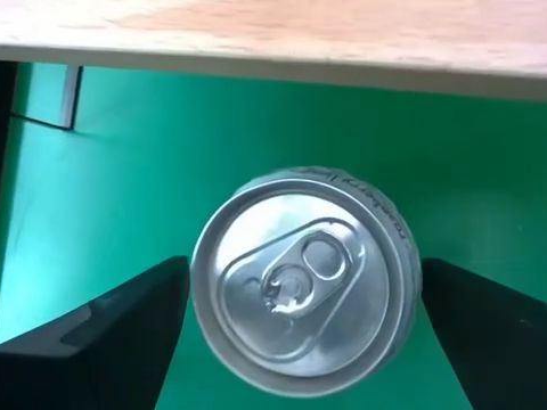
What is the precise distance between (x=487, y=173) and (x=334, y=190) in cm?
14.4

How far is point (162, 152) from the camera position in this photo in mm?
237

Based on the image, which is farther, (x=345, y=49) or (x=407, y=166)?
(x=407, y=166)

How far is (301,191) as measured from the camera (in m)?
0.084

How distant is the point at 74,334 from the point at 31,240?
0.245 m

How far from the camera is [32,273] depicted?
26.0 cm

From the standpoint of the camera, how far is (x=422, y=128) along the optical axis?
7.76 inches

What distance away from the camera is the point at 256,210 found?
86 millimetres

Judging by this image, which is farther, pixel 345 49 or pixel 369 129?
pixel 369 129

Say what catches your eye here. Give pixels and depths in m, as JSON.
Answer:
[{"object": "upright can", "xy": [302, 283], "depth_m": 0.083}]

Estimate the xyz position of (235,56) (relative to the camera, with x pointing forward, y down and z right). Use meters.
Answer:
(0.066, -0.027, -0.007)

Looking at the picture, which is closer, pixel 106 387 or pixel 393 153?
pixel 106 387

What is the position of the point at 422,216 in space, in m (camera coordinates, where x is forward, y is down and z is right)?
(0.196, 0.006, 0.079)

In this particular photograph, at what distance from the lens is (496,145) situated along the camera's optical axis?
188 millimetres

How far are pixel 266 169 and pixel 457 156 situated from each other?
0.104 meters

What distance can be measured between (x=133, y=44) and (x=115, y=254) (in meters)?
0.199

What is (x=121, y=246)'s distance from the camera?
9.52 inches

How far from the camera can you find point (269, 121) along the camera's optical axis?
0.719 ft
